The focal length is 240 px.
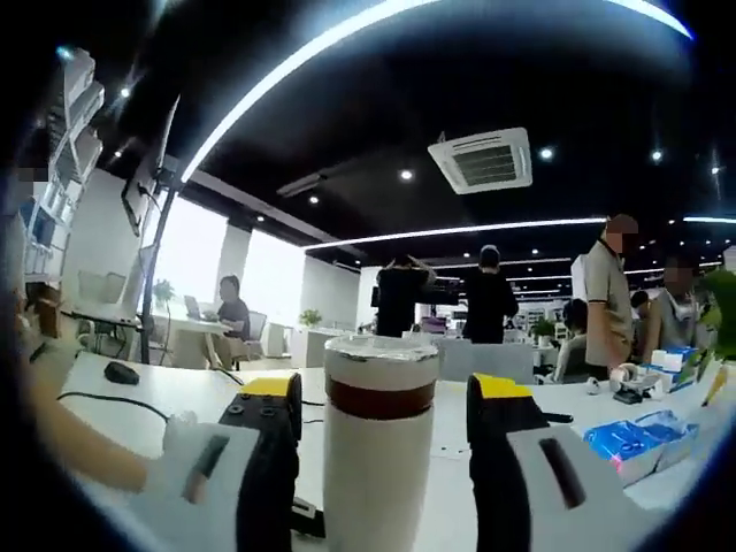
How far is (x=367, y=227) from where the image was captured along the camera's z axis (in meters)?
4.663

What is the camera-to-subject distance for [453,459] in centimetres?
29.8

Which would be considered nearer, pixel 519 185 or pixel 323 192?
pixel 519 185

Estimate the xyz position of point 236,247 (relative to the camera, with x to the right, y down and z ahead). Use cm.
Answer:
(-274.8, -38.6, 401.5)

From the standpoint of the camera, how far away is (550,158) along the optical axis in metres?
2.162

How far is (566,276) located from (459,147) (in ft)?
16.426

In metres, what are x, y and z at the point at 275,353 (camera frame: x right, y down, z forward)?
(-1.937, 1.563, 3.955)

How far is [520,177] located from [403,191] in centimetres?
171.6

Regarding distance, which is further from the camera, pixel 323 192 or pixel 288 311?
pixel 288 311

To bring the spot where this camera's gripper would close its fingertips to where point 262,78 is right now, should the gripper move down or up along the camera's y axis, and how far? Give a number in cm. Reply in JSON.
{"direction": "up", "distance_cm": 148.5}

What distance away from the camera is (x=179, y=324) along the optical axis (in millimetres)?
1377

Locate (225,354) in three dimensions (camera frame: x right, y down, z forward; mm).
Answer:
(-1449, 808, 1825)

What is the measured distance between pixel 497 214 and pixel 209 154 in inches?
179.81

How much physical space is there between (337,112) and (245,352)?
2566mm

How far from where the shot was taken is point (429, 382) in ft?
0.335

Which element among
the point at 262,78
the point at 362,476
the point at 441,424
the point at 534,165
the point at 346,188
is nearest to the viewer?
the point at 362,476

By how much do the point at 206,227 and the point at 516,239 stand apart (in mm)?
5992

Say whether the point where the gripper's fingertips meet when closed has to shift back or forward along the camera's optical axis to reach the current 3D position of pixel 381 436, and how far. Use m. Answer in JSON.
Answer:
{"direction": "back", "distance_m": 0.042}

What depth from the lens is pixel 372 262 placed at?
6.062m

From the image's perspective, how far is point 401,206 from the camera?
12.557 feet

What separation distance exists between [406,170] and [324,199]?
1.513m

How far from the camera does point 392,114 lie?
2089 mm

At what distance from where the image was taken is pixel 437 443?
1.190 ft

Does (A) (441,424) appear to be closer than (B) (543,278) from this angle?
Yes

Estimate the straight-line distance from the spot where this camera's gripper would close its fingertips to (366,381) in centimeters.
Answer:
4.1

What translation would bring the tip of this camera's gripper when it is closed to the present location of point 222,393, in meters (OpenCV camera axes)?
(-0.388, 0.243, 0.300)

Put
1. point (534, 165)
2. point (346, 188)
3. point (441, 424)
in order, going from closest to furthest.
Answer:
point (441, 424), point (534, 165), point (346, 188)
